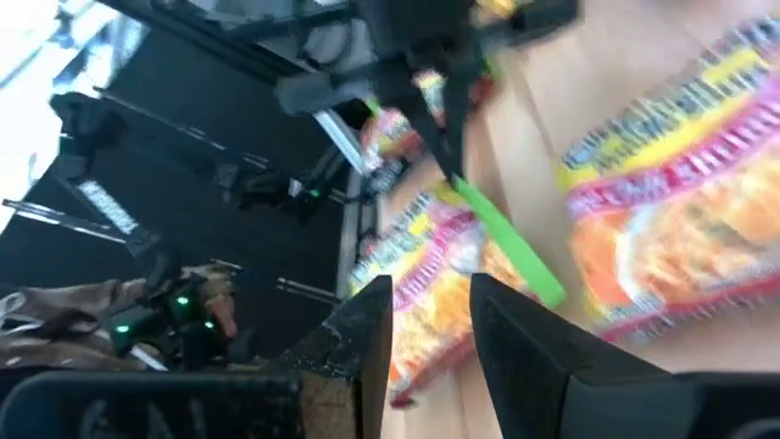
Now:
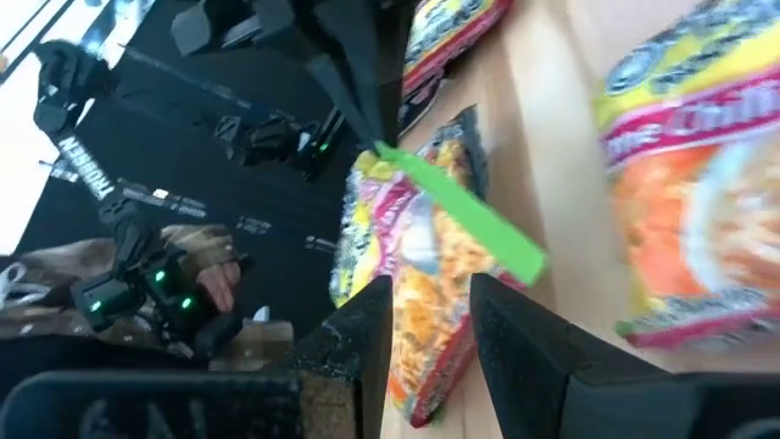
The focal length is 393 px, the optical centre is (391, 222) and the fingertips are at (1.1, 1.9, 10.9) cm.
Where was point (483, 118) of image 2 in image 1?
[470, 174]
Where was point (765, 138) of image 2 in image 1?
[660, 207]
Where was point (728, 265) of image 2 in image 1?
[643, 284]
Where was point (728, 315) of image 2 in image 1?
[644, 315]
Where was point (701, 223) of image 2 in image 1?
[626, 258]
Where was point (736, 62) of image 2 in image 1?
[641, 160]
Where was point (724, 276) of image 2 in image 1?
[641, 291]
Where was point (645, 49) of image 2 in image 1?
[589, 143]
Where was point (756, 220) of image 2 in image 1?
[657, 256]
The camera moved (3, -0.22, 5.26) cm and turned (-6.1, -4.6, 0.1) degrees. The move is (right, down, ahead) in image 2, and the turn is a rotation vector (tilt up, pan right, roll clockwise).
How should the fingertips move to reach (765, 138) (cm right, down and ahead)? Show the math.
In image 1: (660, 207)
Lens distortion: small
Without the rotation = (660, 207) rotated by (6.1, 4.6, -0.1) degrees = (712, 162)
Shift in x = 712 - 765 = -53 px
Pixels from centre = 712 - 391 = 321 px
Depth = (focal length × move right - pixels from centre × move ahead) / shift = (393 × 3 - 321 × 5.26) / (-53) = (1179 - 1688.46) / (-53) = -509.46 / (-53) = 9.6 cm
Right of the camera ≈ 9.3 cm
Down from the camera ≈ -2.1 cm
Offset = (right, down, depth) - fingertips = (9.3, -2.1, 9.6) - (1.1, 1.9, 10.9) = (8.2, -4.0, -1.3) cm
Would the fingertips close on that exact spot? no
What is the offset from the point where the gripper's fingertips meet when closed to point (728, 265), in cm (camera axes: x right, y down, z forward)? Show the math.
In image 1: (643, 284)
Lens distortion: small
Without the rotation = (643, 284) rotated by (6.1, 4.6, -0.1) degrees = (687, 243)
Shift in x = 687 - 728 = -41 px
Pixels from centre = 687 - 391 = 296 px
Depth = (focal length × move right - pixels from centre × move ahead) / shift = (393 × 3 - 296 × 5.26) / (-41) = (1179 - 1556.96) / (-41) = -377.96 / (-41) = 9.2 cm
Right of the camera ≈ 8.0 cm
Down from the camera ≈ 1.0 cm
Offset = (right, down, depth) - fingertips = (8.0, 1.0, 9.2) - (1.1, 1.9, 10.9) = (6.9, -0.9, -1.7) cm
Would the fingertips close on that exact spot? no
